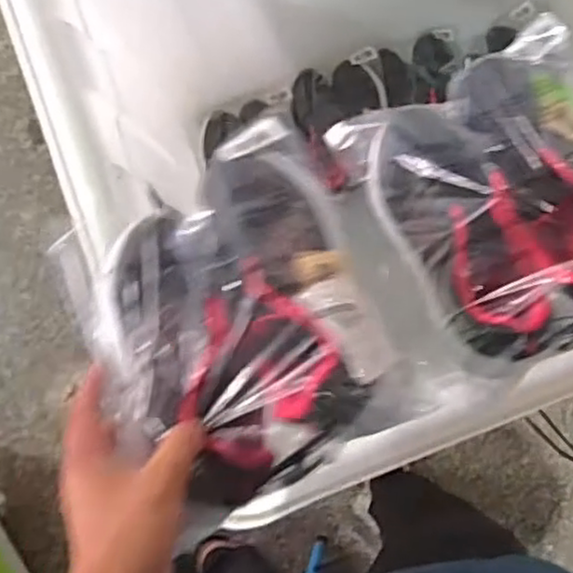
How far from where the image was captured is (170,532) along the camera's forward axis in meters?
0.452

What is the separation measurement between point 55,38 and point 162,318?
416mm

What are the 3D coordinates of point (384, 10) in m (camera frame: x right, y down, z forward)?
(0.181, -0.504, 1.222)

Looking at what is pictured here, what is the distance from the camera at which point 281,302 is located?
493 mm

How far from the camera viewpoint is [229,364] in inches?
19.71

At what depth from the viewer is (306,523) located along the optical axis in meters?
1.354

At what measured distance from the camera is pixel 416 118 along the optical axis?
23.71 inches

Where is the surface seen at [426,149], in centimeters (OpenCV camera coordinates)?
(12.1, -11.8, 57.2)

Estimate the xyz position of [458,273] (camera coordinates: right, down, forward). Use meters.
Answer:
(0.139, -0.011, 0.535)

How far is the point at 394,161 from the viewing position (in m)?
0.589

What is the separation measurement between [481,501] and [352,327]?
99.1cm

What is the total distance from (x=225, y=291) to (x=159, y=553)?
175mm

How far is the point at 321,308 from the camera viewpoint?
0.484m

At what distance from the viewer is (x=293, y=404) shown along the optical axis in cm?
47.1

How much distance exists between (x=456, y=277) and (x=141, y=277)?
248mm

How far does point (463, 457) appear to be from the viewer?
1325mm
